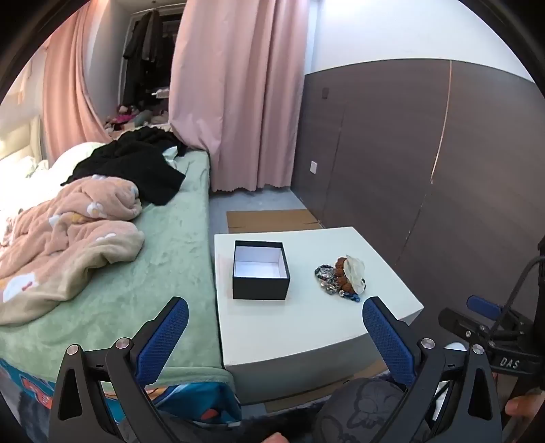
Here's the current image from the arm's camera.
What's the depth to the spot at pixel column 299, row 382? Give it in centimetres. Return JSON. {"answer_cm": 42.0}
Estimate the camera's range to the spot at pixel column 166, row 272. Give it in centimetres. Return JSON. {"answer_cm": 42.1}
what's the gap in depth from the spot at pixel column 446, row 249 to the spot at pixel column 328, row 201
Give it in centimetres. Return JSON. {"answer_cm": 85.6}
